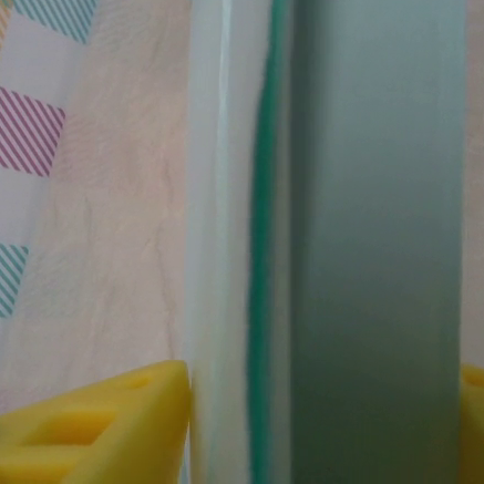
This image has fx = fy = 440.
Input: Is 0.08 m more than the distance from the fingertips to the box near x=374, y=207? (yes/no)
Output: yes
